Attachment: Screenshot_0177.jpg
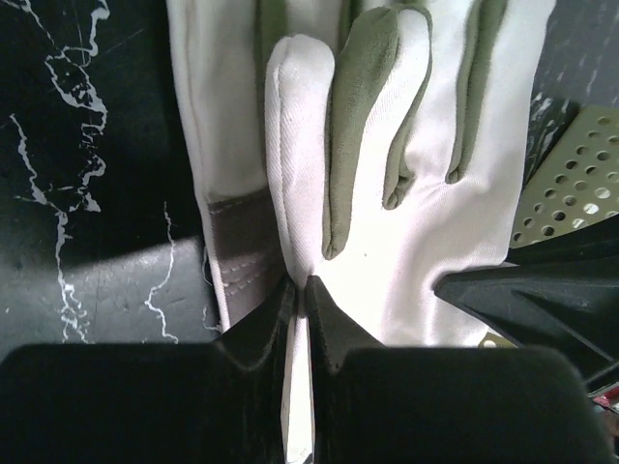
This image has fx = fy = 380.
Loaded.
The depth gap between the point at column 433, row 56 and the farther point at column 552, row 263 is 3.3 cm.
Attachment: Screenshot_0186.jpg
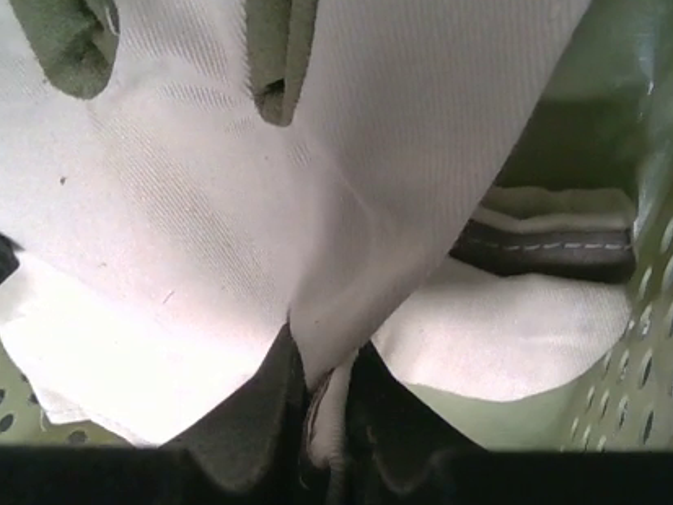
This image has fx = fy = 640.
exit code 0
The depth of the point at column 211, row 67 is 9.8 cm.
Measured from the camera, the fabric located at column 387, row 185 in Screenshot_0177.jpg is 15.1 cm away.
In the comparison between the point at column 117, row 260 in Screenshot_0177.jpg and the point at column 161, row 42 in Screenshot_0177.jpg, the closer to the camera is the point at column 161, row 42 in Screenshot_0177.jpg.
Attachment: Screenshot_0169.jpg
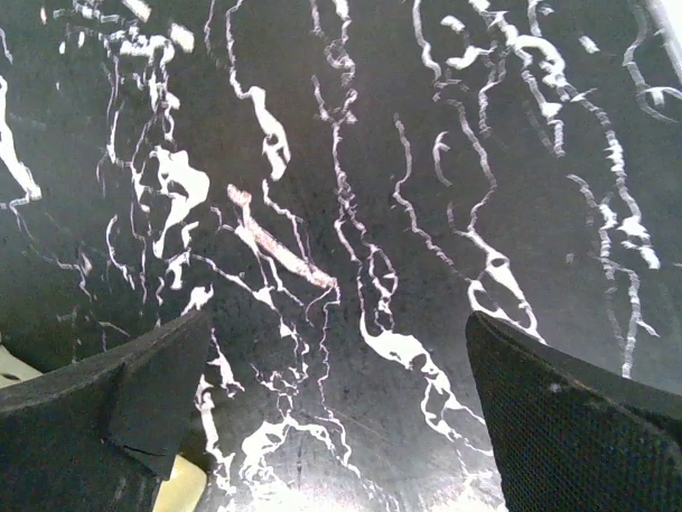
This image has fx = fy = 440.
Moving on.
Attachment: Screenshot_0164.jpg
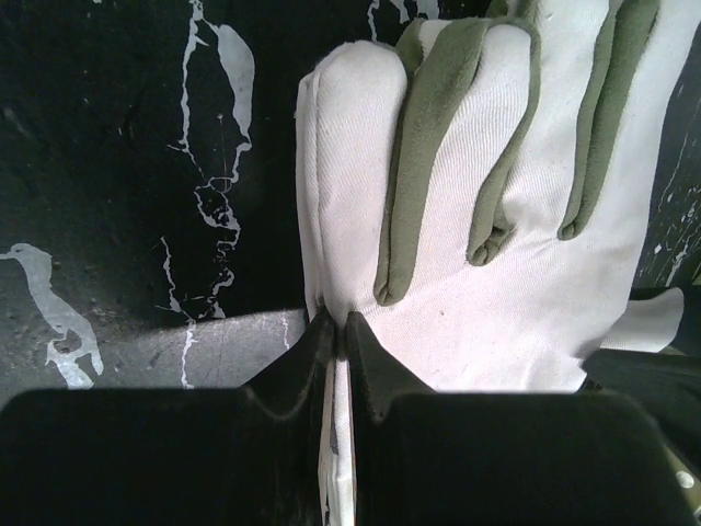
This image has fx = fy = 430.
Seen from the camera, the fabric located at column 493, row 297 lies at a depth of 17.1 cm.
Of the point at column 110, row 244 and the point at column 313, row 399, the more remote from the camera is the point at column 110, row 244.
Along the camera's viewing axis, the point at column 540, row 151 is 13.9 cm out.
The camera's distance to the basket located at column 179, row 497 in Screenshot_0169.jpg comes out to 19.4 cm.
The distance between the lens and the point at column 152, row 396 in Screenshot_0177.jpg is 3.1 cm.
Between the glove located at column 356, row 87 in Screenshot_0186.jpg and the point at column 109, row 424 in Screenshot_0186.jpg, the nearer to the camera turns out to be the glove located at column 356, row 87 in Screenshot_0186.jpg.
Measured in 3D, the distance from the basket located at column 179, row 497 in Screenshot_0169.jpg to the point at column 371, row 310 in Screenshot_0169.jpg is 12.2 cm.
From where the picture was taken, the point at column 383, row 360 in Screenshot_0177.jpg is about 3.3 cm away.
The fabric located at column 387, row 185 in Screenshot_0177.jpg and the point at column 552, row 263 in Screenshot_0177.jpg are 9.1 cm apart.
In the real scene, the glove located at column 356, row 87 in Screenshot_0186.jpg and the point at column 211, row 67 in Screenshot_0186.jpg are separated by 2.5 cm, point to point.
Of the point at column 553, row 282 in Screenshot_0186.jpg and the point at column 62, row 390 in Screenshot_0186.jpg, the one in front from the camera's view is the point at column 553, row 282 in Screenshot_0186.jpg.
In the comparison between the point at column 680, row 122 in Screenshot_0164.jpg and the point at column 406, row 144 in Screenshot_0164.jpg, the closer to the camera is the point at column 406, row 144 in Screenshot_0164.jpg.
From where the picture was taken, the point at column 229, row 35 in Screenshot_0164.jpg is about 10.5 cm away.
